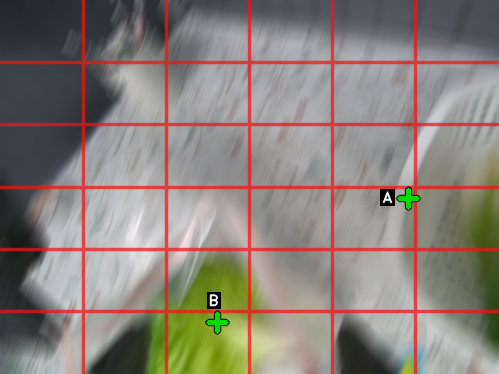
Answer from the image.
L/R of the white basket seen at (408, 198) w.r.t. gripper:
right
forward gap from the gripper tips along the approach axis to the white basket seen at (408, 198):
0.142 m
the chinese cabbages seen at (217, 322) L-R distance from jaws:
0.024 m to the left
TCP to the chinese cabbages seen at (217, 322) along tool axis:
0.091 m
